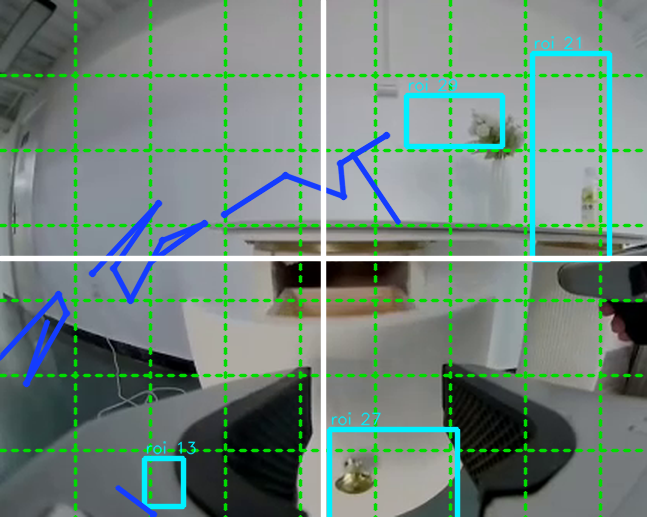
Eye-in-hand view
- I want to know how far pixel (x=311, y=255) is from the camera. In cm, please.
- Approximately 38.6 centimetres.
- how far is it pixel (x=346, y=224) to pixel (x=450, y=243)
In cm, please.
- Approximately 69.6 centimetres.
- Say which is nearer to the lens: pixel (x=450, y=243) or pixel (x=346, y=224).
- Pixel (x=346, y=224).
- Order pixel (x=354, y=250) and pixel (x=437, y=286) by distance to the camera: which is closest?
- Pixel (x=354, y=250).
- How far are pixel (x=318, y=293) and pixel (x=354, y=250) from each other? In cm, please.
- Approximately 13.1 centimetres.
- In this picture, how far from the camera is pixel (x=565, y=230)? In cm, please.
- Approximately 30.1 centimetres.
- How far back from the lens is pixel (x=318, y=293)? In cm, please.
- Approximately 45.1 centimetres.
